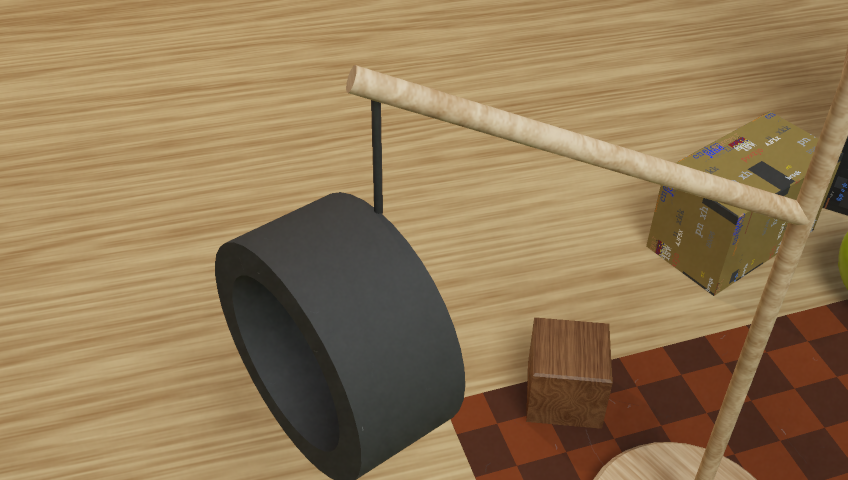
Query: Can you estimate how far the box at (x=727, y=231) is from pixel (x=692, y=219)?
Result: ~0.030m
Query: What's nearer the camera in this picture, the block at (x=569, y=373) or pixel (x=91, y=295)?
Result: Looks like the block at (x=569, y=373).
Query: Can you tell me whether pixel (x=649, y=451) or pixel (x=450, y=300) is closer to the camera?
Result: pixel (x=649, y=451)
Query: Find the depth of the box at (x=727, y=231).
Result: Roughly 0.663m.
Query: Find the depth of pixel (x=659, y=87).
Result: Roughly 0.903m from the viewpoint.
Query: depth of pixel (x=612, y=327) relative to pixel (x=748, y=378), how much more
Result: The gap is 0.226m.
